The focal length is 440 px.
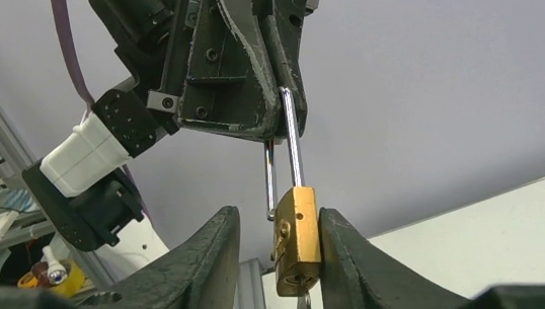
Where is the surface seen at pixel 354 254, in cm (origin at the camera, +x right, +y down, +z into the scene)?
(1.8, 2.3, 9.8)

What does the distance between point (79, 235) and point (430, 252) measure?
593 millimetres

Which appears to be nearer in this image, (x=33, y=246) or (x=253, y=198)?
(x=253, y=198)

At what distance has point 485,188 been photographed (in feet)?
2.994

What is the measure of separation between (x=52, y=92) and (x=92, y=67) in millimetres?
78

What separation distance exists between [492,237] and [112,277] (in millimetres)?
732

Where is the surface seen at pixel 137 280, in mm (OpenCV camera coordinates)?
(-26, 24, 86)

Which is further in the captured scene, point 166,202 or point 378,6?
point 166,202

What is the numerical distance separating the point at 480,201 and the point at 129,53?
2.701 ft

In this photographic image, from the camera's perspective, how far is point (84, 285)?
3.389 feet

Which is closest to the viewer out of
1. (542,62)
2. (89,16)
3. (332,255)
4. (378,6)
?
(332,255)

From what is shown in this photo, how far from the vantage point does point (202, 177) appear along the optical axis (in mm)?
825

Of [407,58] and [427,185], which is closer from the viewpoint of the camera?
[407,58]

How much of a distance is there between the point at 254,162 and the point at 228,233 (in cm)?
70.3

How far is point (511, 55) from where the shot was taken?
78.4 cm

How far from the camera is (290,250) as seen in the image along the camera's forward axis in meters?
0.132

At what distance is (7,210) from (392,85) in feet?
3.959

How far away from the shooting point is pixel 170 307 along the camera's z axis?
6.6 cm

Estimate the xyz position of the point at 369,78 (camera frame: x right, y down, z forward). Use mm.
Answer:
(171, -134, 773)

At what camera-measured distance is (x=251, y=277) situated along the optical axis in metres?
0.887

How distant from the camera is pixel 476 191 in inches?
35.88

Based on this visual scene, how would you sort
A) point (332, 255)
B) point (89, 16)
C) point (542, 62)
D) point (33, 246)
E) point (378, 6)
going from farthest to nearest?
point (33, 246) → point (542, 62) → point (378, 6) → point (89, 16) → point (332, 255)

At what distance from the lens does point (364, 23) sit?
2.391 feet
